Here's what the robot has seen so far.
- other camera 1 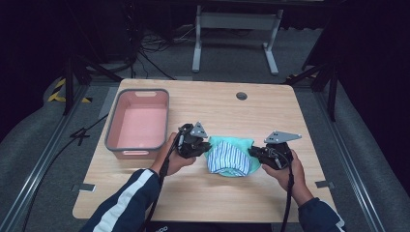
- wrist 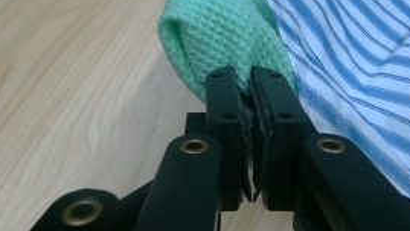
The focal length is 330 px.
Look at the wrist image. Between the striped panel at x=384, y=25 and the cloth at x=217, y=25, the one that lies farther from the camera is the striped panel.
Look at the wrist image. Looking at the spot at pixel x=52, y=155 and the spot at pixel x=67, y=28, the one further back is the spot at pixel x=67, y=28.
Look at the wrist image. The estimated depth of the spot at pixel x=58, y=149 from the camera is 0.191 metres.
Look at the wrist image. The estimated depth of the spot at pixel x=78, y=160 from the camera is 0.188 metres.
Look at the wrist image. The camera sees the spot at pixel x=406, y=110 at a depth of 0.104 metres.
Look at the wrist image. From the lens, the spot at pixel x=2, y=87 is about 0.208 metres away.
